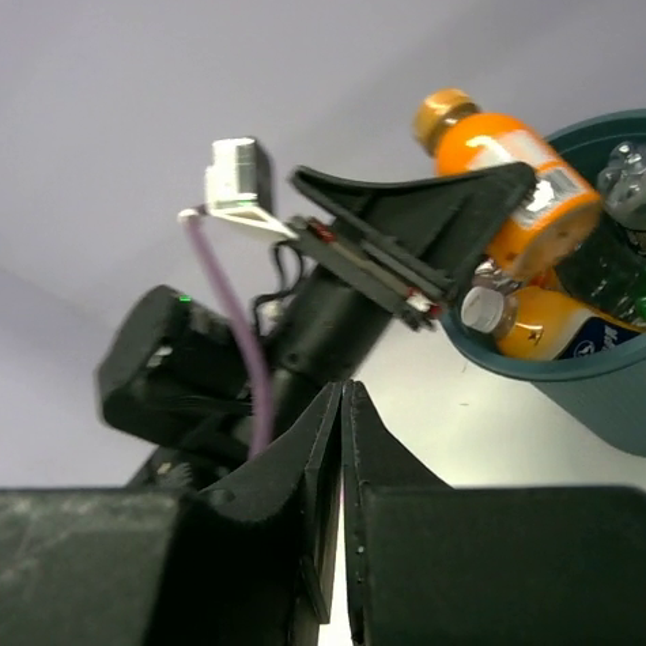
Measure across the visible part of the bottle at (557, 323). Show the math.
Actual span: about 12.0 cm
Edge pixels: (464, 323), (624, 323)
Apparent span = 624 - 464 = 160 px
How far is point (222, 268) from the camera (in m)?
0.911
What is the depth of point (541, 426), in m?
0.584
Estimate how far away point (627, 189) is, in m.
0.387
